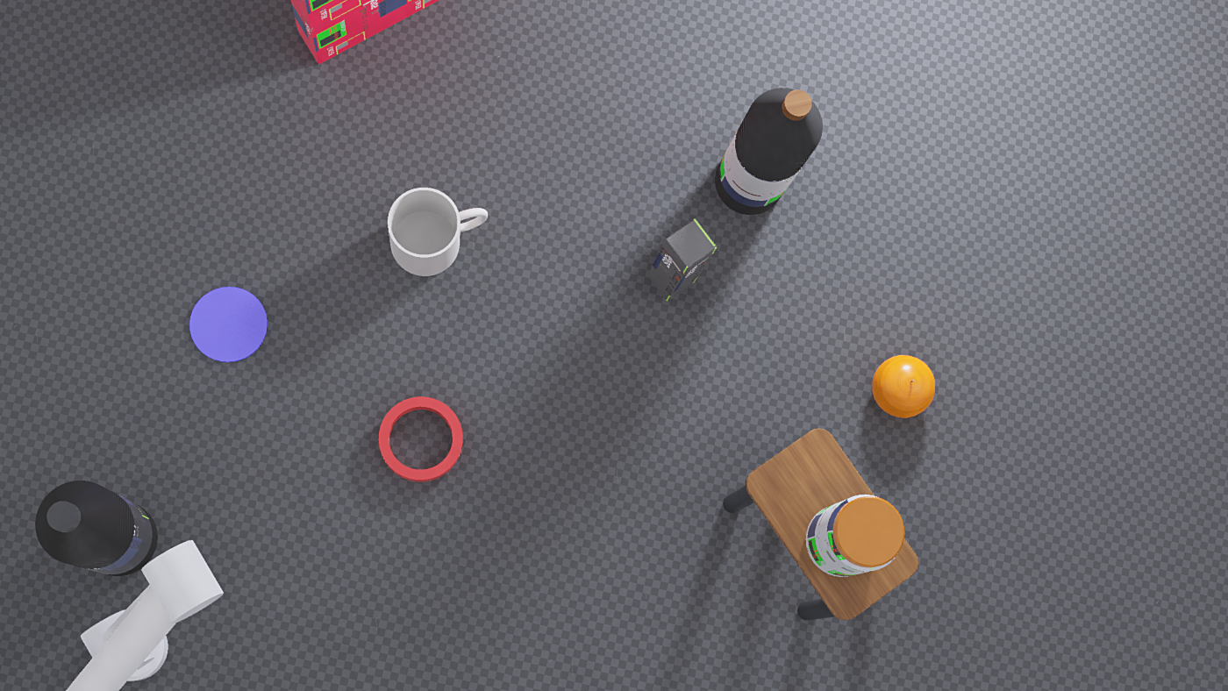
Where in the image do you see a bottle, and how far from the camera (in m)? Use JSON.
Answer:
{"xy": [768, 150], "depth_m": 1.944}

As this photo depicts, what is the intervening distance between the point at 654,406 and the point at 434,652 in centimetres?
39.7

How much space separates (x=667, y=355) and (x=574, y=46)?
0.41m

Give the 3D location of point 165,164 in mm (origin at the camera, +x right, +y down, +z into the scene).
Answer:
(-549, -222, 2122)

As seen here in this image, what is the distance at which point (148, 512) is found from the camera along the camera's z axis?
2.04 m

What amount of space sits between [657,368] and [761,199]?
24.3 cm

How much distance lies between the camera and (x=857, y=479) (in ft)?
6.38

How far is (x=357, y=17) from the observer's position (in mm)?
2090

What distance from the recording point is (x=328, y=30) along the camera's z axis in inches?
81.74

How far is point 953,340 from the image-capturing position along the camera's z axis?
217.7 centimetres

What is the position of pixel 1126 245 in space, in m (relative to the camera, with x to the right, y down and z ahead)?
(0.657, -0.129, 2.222)

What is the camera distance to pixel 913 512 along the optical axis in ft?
6.99

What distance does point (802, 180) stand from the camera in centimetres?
219.6

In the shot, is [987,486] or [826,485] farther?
[987,486]

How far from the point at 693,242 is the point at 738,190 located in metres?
0.16

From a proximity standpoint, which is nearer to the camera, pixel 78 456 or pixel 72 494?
pixel 72 494

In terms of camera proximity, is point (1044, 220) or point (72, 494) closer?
point (72, 494)

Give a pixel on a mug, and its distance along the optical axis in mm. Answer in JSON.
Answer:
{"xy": [428, 230], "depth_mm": 2134}

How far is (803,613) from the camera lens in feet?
6.76
